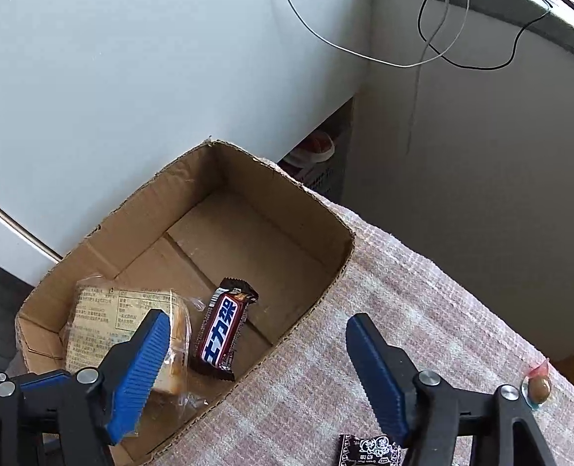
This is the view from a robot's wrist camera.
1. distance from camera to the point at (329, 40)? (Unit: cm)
40 cm.
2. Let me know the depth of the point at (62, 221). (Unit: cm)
Close to 23 cm.
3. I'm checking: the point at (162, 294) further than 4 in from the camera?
Yes.
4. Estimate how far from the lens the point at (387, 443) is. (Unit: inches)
7 in from the camera.
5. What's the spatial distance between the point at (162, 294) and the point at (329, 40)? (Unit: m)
That's roughly 0.43 m.
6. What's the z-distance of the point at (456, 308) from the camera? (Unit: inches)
9 in, roughly.
